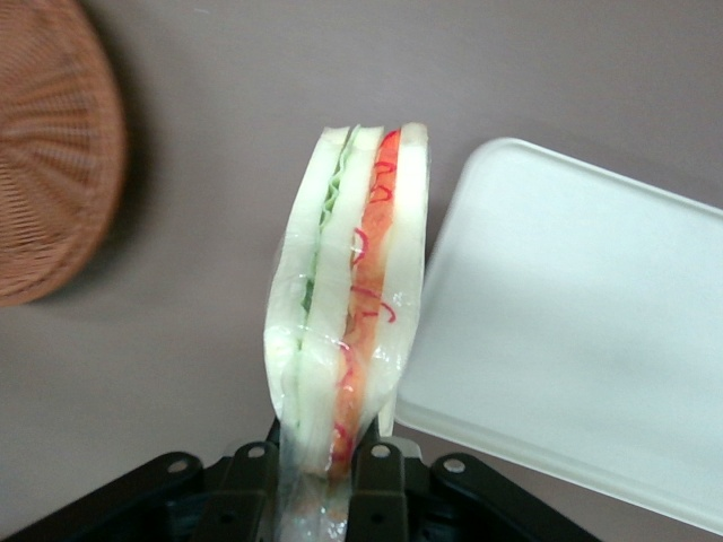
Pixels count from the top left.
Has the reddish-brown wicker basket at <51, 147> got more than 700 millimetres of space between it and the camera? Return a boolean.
false
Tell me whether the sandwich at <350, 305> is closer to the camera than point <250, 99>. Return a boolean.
true
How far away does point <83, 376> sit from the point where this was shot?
439 millimetres
